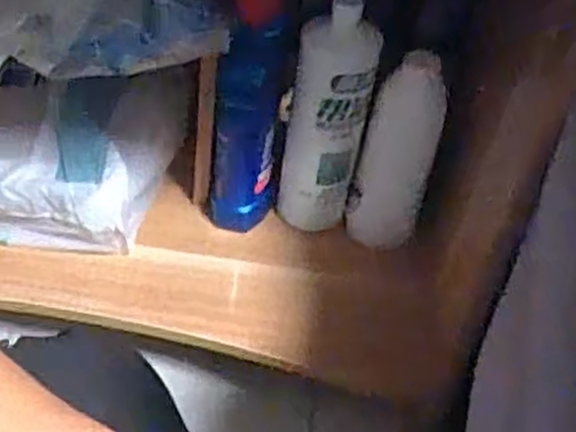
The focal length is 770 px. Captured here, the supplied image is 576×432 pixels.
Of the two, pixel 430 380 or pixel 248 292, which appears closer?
pixel 430 380

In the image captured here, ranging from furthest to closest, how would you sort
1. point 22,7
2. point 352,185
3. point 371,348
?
point 352,185, point 371,348, point 22,7

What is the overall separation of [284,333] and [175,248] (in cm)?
15.6

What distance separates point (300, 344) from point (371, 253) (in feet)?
0.444

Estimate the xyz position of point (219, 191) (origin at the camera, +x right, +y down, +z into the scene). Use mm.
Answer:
(-78, -27, 841)

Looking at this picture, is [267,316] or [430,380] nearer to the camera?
[430,380]

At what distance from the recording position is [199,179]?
2.743 feet

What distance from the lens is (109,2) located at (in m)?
0.641

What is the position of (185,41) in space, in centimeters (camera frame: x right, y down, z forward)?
(-9.3, -15.5, 67.2)

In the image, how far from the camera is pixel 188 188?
84.7cm

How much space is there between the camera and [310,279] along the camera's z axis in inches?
31.99

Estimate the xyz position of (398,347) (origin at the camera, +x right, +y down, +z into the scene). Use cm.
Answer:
(9.6, 12.0, 72.9)

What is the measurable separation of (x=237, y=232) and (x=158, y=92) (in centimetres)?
18.0

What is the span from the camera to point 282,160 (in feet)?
2.651

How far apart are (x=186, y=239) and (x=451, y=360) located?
300 mm

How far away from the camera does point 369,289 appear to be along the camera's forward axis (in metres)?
0.797

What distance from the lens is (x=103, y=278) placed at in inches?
31.03

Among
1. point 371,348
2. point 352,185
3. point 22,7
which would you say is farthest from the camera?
point 352,185

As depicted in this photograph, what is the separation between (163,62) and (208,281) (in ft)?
0.786

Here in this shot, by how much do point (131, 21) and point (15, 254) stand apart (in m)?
0.293

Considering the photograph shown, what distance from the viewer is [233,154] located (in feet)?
2.665

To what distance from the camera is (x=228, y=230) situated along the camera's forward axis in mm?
847

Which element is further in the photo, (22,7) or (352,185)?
(352,185)
